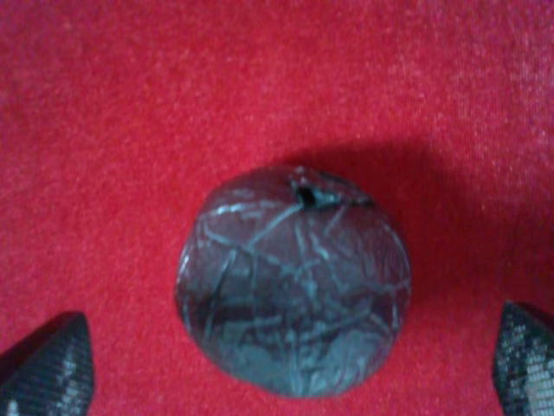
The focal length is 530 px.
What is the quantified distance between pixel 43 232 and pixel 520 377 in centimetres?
15.0

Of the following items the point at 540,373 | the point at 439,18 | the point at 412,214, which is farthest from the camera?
the point at 412,214

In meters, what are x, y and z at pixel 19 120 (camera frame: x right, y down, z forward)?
(-0.081, -0.027, 0.166)

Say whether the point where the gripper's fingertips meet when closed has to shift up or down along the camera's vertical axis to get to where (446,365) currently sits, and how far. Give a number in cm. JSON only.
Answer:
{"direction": "down", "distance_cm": 2.3}

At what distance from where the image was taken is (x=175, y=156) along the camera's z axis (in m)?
0.161

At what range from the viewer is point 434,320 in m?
0.172

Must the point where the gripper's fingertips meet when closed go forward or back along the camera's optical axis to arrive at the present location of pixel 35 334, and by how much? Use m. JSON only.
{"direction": "back", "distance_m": 0.020}

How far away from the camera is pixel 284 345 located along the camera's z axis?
0.359ft

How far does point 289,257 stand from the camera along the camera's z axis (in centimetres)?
10.8

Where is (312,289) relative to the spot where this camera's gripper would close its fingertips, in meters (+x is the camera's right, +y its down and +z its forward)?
(0.004, -0.013, -0.013)

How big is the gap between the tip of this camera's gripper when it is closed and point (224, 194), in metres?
0.036

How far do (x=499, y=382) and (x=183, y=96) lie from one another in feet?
0.371

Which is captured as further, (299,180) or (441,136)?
(441,136)

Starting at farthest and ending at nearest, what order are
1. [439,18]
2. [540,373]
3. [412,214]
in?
[412,214], [439,18], [540,373]

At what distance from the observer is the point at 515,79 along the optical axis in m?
0.142

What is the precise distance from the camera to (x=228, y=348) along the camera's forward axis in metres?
0.114

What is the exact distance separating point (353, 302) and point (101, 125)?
97 mm

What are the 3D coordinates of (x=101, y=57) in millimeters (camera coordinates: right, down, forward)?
(-51, -43, 153)

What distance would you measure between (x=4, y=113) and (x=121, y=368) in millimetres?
98

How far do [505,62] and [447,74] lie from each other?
15 mm

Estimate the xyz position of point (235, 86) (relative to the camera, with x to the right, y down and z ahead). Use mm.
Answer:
(-12, -35, 151)

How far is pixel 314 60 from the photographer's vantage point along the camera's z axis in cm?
14.5

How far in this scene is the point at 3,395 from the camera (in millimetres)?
87

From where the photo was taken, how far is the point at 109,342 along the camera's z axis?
7.63 inches

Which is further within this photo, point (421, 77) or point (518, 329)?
point (421, 77)

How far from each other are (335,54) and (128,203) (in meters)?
0.079
